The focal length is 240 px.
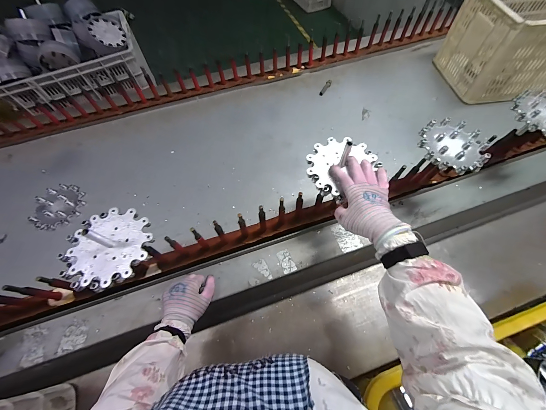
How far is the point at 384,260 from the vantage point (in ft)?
1.295

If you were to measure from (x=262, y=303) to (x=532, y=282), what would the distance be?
0.841m

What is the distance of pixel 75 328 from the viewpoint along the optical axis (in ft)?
1.892

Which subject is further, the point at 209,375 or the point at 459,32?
the point at 459,32

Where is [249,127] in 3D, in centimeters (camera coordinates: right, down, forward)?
(-8.2, -27.3, 84.6)

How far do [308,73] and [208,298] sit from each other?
0.936 m

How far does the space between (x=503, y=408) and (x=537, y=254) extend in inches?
31.47

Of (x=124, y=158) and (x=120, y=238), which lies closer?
(x=120, y=238)

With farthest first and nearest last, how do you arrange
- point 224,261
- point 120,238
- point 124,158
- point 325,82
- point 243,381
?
point 325,82 > point 124,158 > point 224,261 > point 120,238 > point 243,381

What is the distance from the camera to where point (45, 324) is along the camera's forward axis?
0.587 m

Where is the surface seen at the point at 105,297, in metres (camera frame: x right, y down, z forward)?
(-0.425, 0.233, 0.606)

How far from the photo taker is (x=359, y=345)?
67.5 centimetres

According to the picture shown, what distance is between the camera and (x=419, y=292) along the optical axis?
1.095 feet

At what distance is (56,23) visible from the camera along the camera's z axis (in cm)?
129.9

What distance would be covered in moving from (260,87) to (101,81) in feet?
3.216

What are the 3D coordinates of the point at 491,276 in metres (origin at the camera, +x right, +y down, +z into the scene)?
(0.655, 0.214, 0.717)

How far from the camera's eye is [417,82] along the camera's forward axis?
0.955 metres

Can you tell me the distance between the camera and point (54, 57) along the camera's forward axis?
1.178 m

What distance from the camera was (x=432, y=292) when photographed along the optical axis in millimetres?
329

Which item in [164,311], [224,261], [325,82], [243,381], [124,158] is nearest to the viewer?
[243,381]

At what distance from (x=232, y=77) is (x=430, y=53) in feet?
2.773

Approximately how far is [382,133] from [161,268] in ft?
2.619

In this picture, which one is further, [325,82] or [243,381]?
[325,82]
